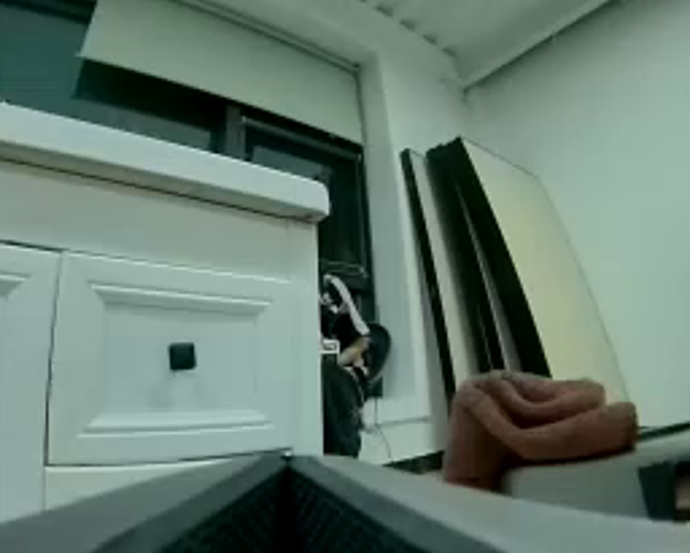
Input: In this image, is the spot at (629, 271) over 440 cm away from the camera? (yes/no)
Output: No
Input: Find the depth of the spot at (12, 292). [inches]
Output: Looks like 12.8 in.
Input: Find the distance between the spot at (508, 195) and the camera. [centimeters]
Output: Maybe 217.9 cm.
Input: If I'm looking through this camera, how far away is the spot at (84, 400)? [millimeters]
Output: It's about 353 mm away.
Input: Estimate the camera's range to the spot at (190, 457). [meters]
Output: Close to 0.413 m.
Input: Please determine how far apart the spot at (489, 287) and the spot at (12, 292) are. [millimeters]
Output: About 1960 mm.
